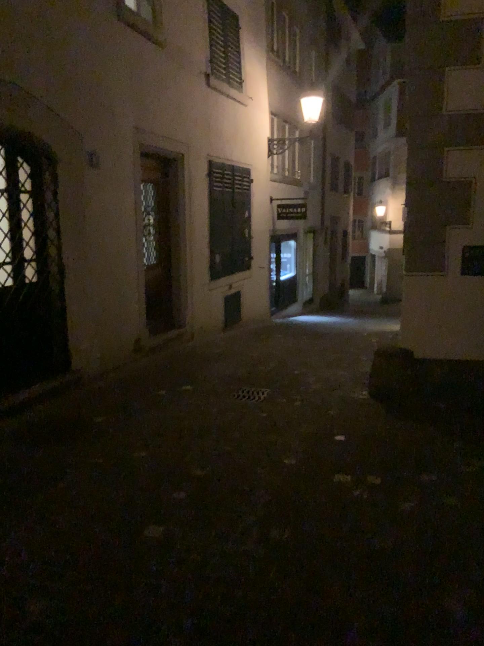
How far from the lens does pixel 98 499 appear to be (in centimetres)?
324

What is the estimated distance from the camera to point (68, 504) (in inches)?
125

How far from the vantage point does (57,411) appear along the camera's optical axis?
482cm

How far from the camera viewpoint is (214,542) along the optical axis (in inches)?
109

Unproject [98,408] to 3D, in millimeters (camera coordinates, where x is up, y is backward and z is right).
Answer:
(-844, -4922, -1298)

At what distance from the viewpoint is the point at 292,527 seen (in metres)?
2.89

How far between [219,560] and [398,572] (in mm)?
833

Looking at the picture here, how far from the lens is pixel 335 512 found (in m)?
3.03

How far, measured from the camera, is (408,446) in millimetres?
3936

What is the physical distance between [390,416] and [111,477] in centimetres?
237

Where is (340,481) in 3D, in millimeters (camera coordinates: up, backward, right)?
(-1045, -3408, 626)

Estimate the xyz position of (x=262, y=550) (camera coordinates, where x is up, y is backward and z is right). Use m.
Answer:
(-1.16, -2.68, 0.11)

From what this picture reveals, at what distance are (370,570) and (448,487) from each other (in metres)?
1.04

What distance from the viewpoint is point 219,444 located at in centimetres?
412

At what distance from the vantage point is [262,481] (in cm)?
345
